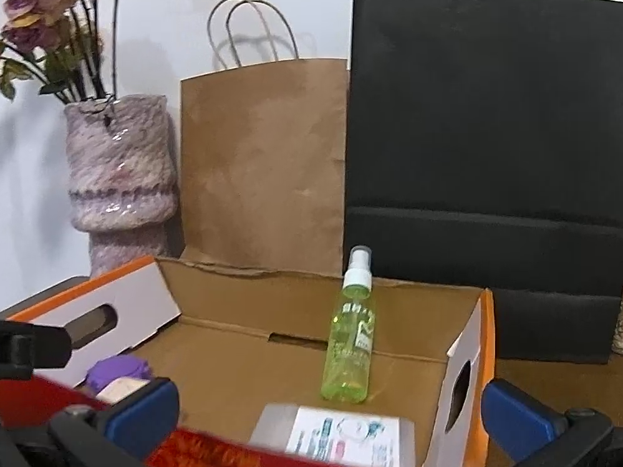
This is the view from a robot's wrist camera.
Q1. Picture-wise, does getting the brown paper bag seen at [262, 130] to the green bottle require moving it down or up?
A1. down

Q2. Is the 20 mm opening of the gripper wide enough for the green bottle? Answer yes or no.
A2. no

